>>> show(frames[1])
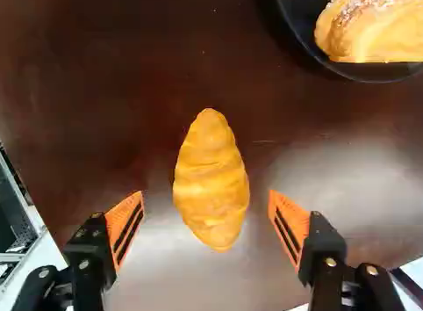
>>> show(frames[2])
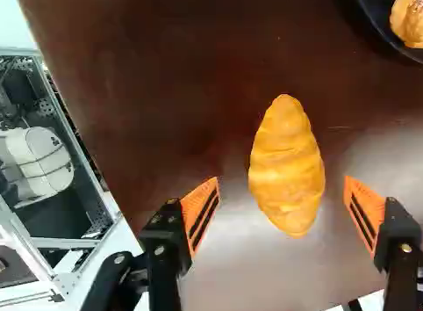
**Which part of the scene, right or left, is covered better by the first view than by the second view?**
right

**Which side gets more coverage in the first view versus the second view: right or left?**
right

